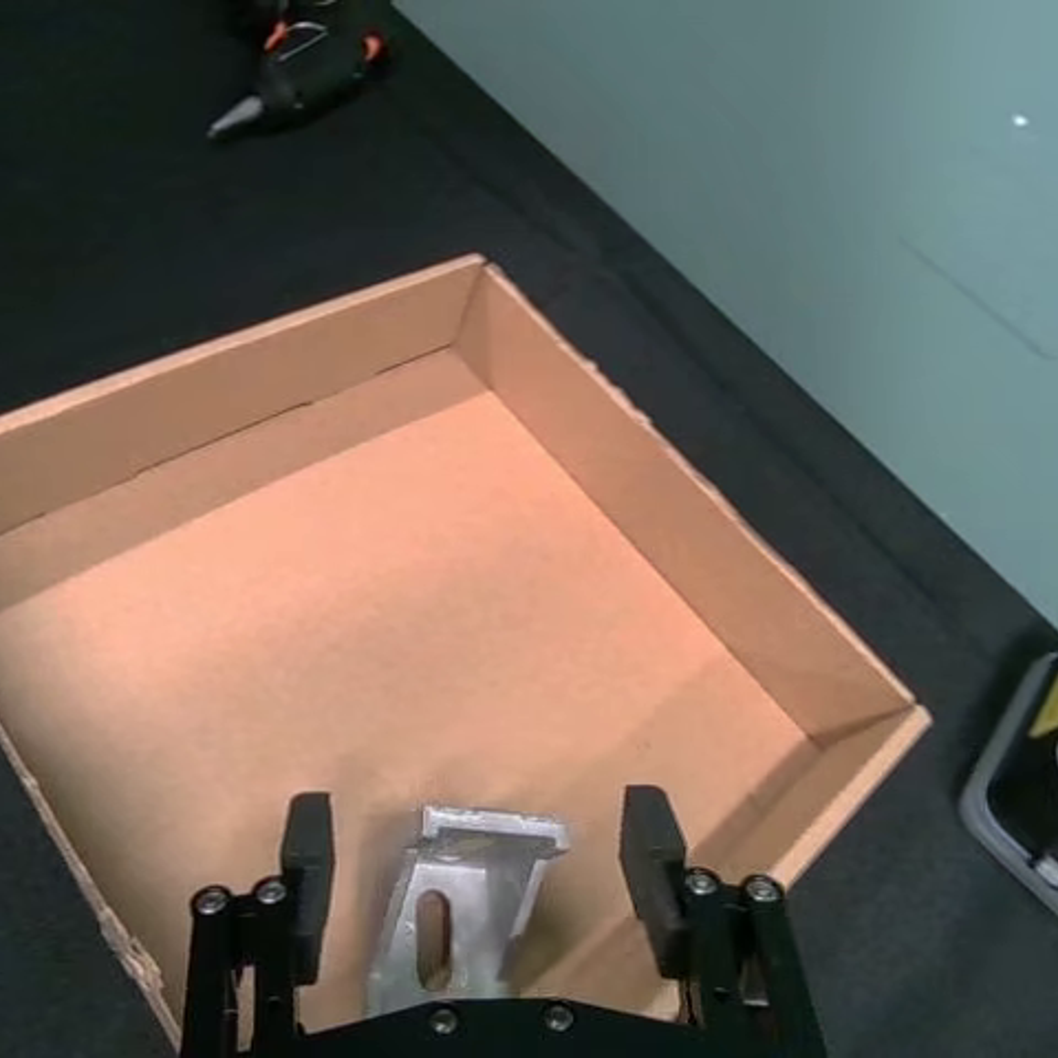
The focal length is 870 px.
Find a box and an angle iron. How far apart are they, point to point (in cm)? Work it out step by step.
Box: pixel (184, 395), depth ≈ 24.8 cm
Angle iron: pixel (459, 915), depth ≈ 20.6 cm
Offset across the image ≈ 15.1 cm
Depth offset = 24.8 - 20.6 = 4.2 cm
Total distance = sqrt(offset across the image^2 + depth offset^2) = sqrt(15.1^2 + 4.2^2) = 15.7 cm
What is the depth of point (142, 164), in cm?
34.1
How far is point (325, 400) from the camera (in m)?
0.296
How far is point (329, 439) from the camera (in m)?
0.287
